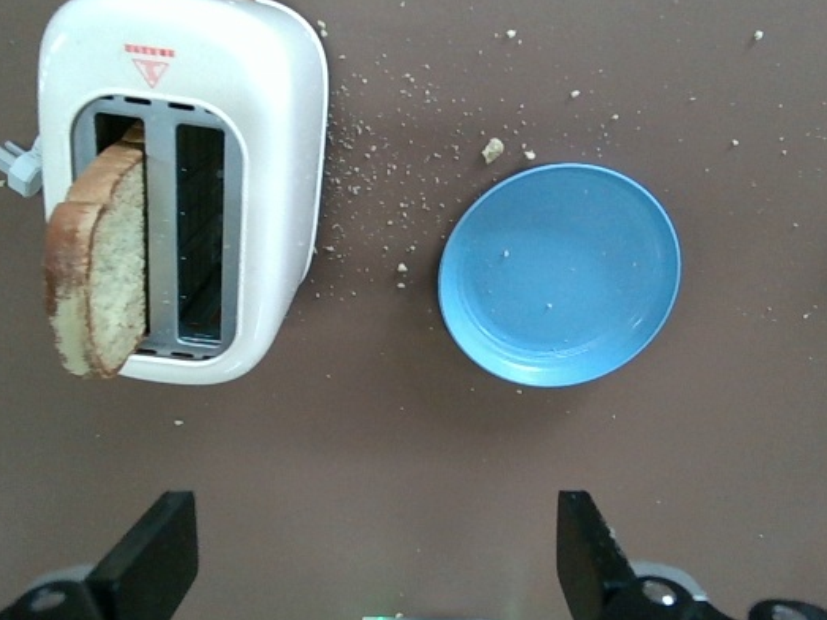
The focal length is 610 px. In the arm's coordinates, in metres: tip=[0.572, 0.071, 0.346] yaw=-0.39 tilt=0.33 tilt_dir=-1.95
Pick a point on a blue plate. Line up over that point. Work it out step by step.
Blue plate: pixel (558, 277)
Spot straight below the gripper: (400, 171)
Error right in the image ≈ 0.130 m
Error up in the image ≈ -0.093 m
Image right, in the arm's axes = (cos(yaw), sin(yaw)) = (cos(-0.39), sin(-0.39)) = (0.925, -0.380)
Image up, in the arm's axes = (-sin(yaw), cos(yaw)) = (0.380, 0.925)
Move = error right × image right + error up × image up = 0.130 × (0.925, -0.380) + (-0.093) × (0.380, 0.925) = (0.085, -0.135) m
Target = tip + move = (0.572, 0.071) + (0.085, -0.135) = (0.657, -0.064) m
Distance to move = √(0.085² + (-0.135)²) = 0.160 m
Lined up before moving (within 0.02 m)? 0.160 ≥ 0.02, so no
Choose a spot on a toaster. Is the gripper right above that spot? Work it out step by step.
Toaster: pixel (214, 64)
Spot straight below the gripper: (400, 171)
Error right in the image ≈ -0.086 m
Error up in the image ≈ 0.098 m
Image right, in the arm's axes = (cos(yaw), sin(yaw)) = (cos(-0.39), sin(-0.39)) = (0.925, -0.380)
Image up, in the arm's axes = (-sin(yaw), cos(yaw)) = (0.380, 0.925)
Move = error right × image right + error up × image up = -0.086 × (0.925, -0.380) + 0.098 × (0.380, 0.925) = (-0.042, 0.123) m
Target = tip + move = (0.572, 0.071) + (-0.042, 0.123) = (0.530, 0.194) m
Distance to move = √((-0.042)² + 0.123²) = 0.130 m
Lined up (within 0.02 m)? 0.130 ≥ 0.02, so no
